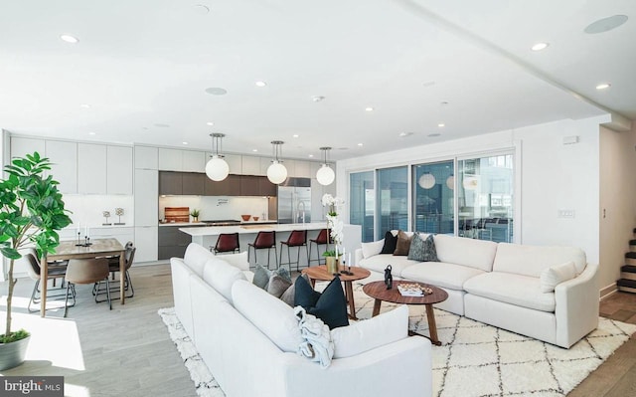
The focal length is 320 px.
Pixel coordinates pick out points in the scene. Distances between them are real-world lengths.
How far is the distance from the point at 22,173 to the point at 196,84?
1.71 meters

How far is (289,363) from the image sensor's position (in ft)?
4.69

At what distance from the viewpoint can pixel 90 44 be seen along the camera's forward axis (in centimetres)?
251

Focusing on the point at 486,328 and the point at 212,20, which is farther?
the point at 486,328

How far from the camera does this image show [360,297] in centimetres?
470

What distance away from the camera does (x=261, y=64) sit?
2855 mm

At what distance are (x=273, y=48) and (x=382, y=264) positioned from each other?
3528mm

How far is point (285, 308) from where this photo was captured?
1.78 meters

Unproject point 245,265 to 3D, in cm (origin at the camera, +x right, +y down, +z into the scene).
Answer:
(-88, 81, 394)

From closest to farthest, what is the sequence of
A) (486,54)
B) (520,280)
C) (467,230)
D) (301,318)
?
(301,318), (486,54), (520,280), (467,230)

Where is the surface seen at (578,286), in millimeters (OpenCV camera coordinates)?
(2583, 866, 3207)

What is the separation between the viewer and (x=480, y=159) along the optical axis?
19.8ft

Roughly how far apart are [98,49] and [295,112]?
7.50 ft

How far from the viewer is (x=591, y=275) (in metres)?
3.46

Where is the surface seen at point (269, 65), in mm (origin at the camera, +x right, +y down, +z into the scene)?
(-428, -1181, 2873)

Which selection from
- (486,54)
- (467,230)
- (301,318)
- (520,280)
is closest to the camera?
(301,318)

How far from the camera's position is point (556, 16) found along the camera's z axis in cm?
213

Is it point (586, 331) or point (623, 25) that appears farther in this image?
point (586, 331)

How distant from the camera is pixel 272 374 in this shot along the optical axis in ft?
4.93

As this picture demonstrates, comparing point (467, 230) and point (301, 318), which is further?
point (467, 230)

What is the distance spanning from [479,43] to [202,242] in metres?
4.93

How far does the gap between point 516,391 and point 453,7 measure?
2722 millimetres

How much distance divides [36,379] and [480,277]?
174 inches
